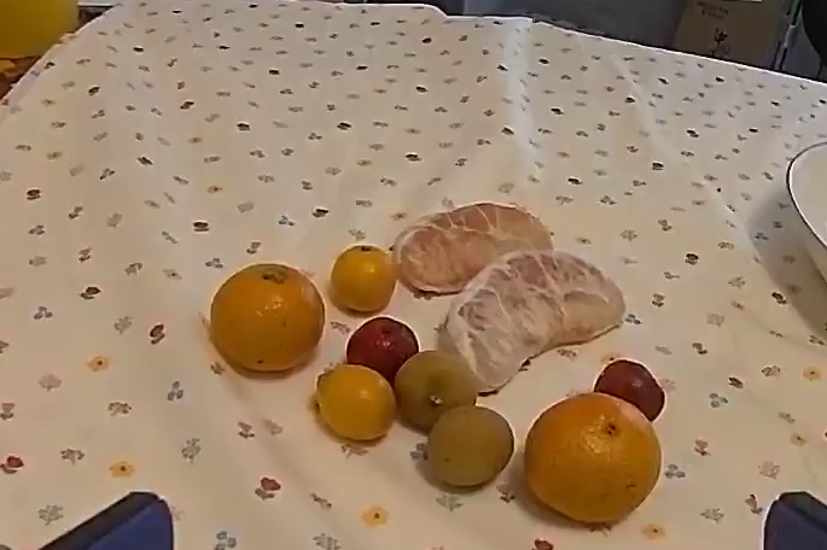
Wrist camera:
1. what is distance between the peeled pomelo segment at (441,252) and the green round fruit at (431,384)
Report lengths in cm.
8.7 centimetres
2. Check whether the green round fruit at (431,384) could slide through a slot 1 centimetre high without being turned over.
no
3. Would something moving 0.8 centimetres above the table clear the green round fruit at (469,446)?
no
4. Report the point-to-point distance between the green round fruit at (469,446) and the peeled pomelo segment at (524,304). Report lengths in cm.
8.4 centimetres
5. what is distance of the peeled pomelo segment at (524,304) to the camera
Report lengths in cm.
34.4 centimetres
